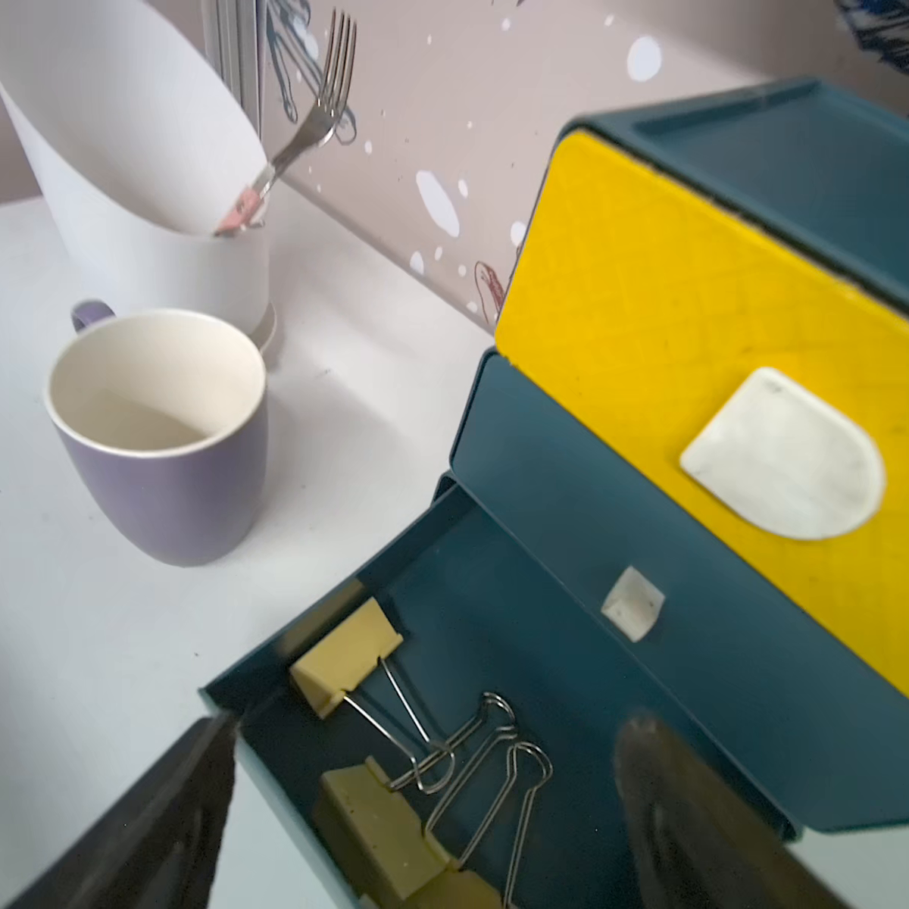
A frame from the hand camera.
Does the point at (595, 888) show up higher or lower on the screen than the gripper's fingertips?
Lower.
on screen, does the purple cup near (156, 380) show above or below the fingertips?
Above.
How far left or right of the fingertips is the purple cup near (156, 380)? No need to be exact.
13 cm left.
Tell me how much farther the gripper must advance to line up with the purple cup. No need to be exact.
16 cm.
